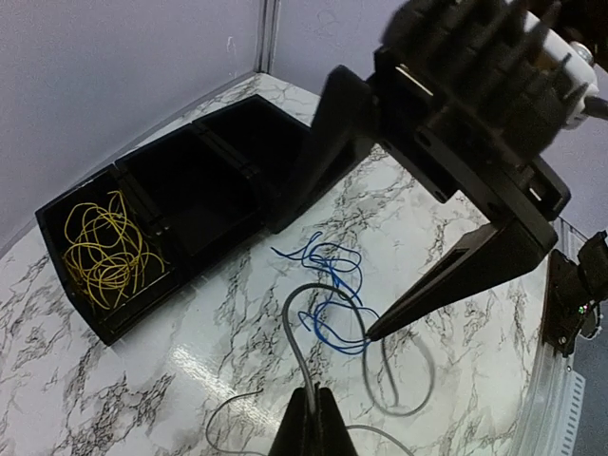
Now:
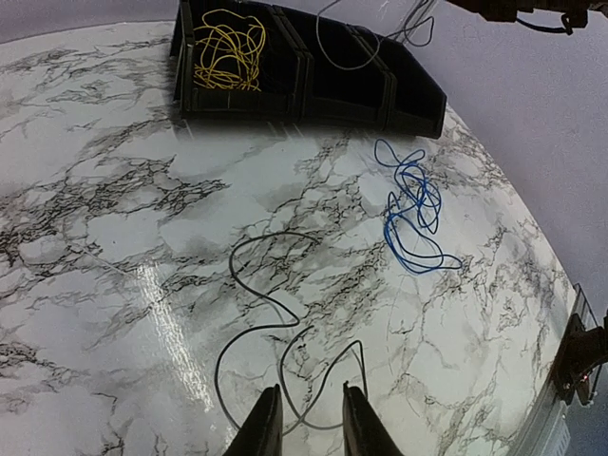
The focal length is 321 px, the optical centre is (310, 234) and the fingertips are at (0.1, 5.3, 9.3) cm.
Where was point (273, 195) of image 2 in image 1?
[210, 362]
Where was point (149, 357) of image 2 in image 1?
out of view
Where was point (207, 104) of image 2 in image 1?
[118, 320]
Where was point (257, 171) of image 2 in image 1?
[188, 346]
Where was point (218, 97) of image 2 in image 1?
[121, 312]
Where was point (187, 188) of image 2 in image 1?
[148, 396]
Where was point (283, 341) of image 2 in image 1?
out of view
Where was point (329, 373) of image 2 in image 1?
out of view
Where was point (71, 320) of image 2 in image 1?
out of view
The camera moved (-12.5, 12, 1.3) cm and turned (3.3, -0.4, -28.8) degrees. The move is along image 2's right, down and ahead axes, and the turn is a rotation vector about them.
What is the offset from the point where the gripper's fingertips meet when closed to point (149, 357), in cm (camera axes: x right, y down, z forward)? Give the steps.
In image 1: out of view, so can't triangulate
Estimated depth ≈ 18.1 cm
Right of the camera ≈ -10.5 cm
Down from the camera ≈ 8.0 cm
From the fingertips = (right, down, depth) − fingertips = (-10.5, 8.0, 18.1) − (0.1, 5.3, 9.3) = (-10.6, 2.7, 8.8) cm
Between the fingers? no
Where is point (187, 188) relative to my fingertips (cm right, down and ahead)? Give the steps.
In image 1: (148, 396)
Lens distortion: too large to triangulate
Estimated depth ≈ 25.5 cm
Right of the camera ≈ -10.3 cm
Down from the camera ≈ -3.9 cm
From the fingertips = (right, down, depth) − fingertips = (-10.3, -3.9, 25.5) − (0.1, 5.3, 9.3) = (-10.4, -9.2, 16.2) cm
Between the fingers? no
